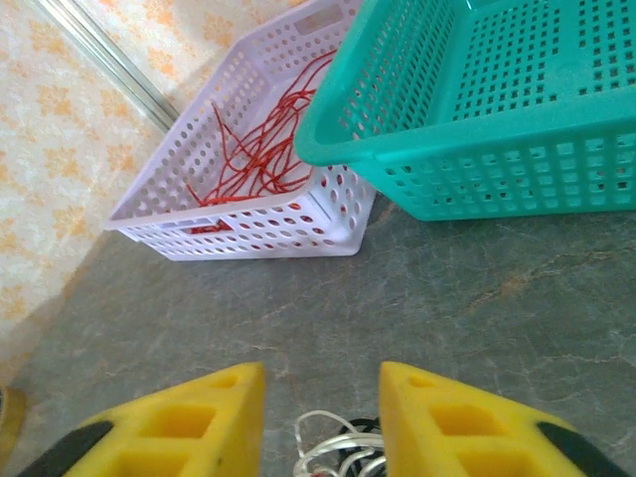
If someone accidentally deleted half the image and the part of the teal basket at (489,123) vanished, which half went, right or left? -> Right.
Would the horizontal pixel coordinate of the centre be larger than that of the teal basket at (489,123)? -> No.
